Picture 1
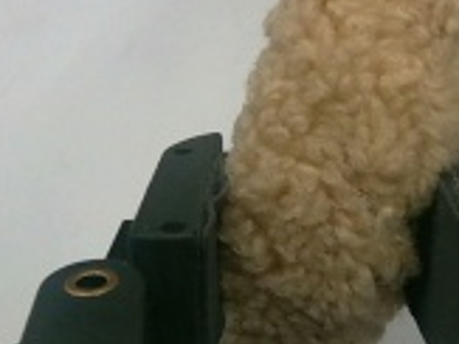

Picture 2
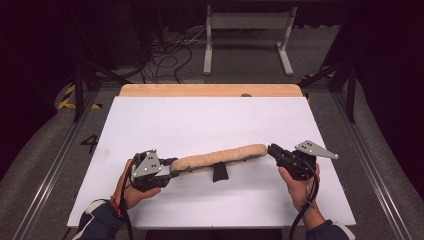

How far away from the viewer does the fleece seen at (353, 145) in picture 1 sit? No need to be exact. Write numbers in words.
ten centimetres
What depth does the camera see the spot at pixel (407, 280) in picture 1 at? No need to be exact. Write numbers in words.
ten centimetres
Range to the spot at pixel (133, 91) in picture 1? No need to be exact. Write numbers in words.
twenty-eight centimetres
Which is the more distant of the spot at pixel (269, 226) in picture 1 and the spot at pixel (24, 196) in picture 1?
the spot at pixel (24, 196) in picture 1
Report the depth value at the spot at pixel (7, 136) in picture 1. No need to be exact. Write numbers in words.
twenty-seven centimetres
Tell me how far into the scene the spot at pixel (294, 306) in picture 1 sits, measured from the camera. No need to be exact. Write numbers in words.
ten centimetres
